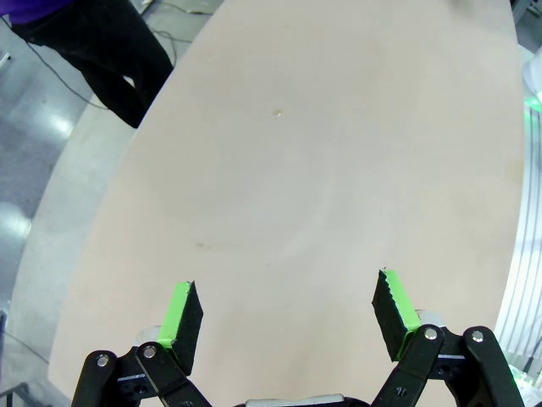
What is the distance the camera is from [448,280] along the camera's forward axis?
1.168 feet

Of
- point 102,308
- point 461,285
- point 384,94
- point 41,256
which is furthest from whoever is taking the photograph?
point 41,256

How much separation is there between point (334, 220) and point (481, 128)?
0.295 metres

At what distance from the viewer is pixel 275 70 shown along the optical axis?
455 millimetres

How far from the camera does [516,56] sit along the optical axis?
17.11 inches

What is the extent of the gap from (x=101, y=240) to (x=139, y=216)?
7.5 cm

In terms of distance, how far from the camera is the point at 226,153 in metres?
0.427

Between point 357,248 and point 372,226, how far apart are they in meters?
0.034

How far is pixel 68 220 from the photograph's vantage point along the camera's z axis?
1.472 m

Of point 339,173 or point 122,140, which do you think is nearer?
point 339,173

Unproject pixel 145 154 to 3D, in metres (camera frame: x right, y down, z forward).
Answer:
(-0.192, -0.081, 0.439)

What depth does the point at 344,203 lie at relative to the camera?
1.295ft

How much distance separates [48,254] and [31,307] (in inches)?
14.31

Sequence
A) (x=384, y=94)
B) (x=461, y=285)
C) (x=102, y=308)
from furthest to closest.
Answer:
(x=384, y=94) → (x=102, y=308) → (x=461, y=285)

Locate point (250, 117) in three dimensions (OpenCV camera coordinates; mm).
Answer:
(-30, -133, 438)

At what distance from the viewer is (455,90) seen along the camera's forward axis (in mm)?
422

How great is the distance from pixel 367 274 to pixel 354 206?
9.0 centimetres

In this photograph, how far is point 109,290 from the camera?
1.291ft

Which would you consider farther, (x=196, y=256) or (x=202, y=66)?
(x=202, y=66)

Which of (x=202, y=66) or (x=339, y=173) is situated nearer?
(x=339, y=173)

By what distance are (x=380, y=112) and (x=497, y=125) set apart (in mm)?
217

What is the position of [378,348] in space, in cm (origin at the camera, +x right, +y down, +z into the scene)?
(13.6, 17.7, 34.5)

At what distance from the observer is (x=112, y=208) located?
0.422 m
